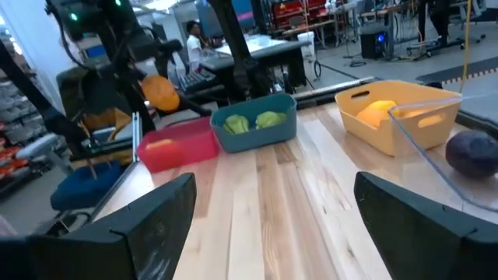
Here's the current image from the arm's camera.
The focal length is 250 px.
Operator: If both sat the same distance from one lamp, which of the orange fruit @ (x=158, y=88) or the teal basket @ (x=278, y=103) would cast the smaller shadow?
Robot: The orange fruit.
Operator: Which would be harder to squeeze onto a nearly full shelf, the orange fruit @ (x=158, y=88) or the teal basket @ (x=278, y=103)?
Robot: The teal basket.
